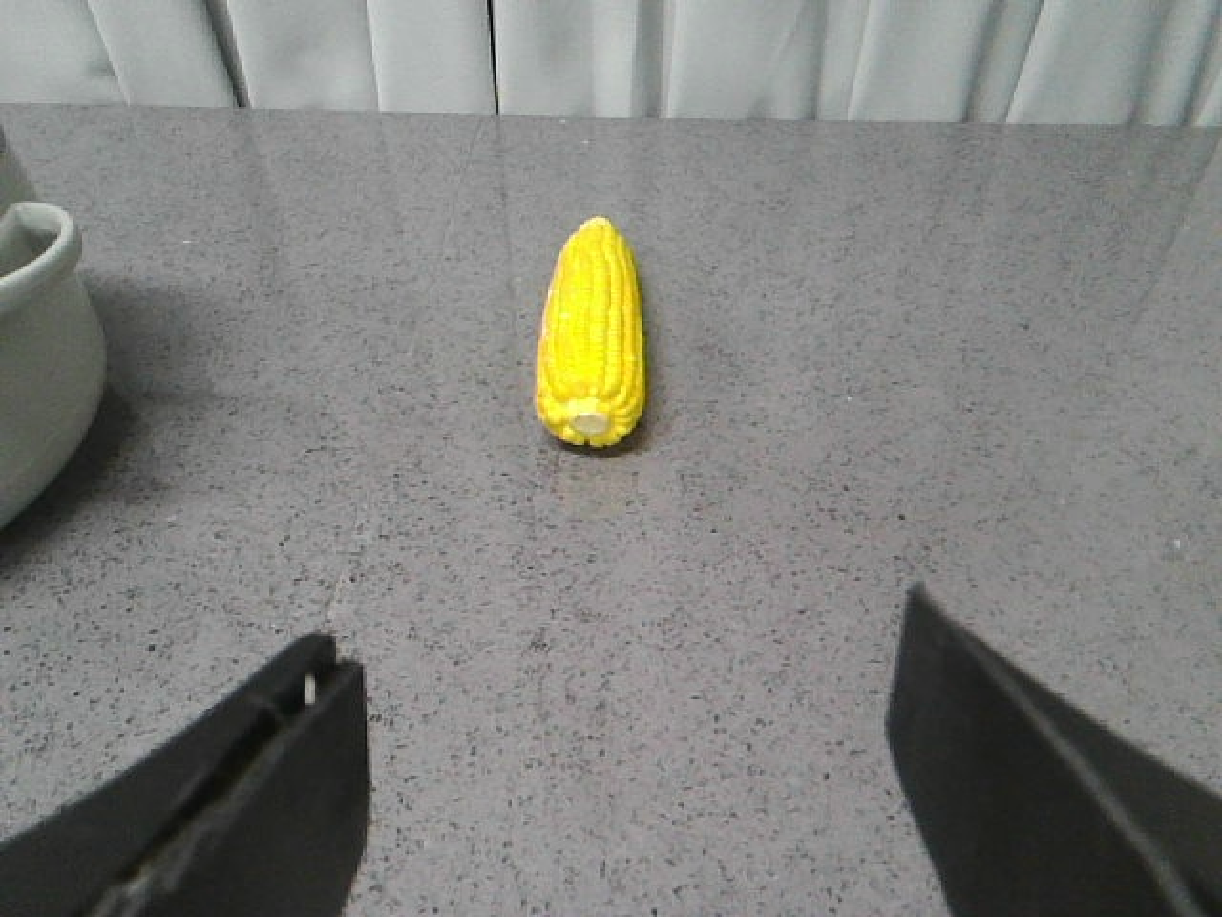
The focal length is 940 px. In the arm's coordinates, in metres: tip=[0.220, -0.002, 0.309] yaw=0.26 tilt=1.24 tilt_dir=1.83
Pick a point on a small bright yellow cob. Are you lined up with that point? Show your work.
Small bright yellow cob: at (592, 342)
Where the gripper would land, going straight down: below the image
Offset right in the image ≈ -0.013 m
Offset up in the image ≈ 0.295 m
Image right, in the arm's axes = (cos(yaw), sin(yaw)) = (cos(0.26), sin(0.26)) = (0.966, 0.257)
Image up, in the arm's axes = (-sin(yaw), cos(yaw)) = (-0.257, 0.966)
Move = offset right · image right + offset up · image up = -0.013 · (0.966, 0.257) + 0.295 · (-0.257, 0.966) = (-0.088, 0.282) m
Goal = tip + move = (0.220, -0.002) + (-0.088, 0.282) = (0.132, 0.280) m
Distance to move = √((-0.088)² + 0.282²) = 0.295 m
Lined up (within 0.02 m)? 0.295 ≥ 0.02, so no
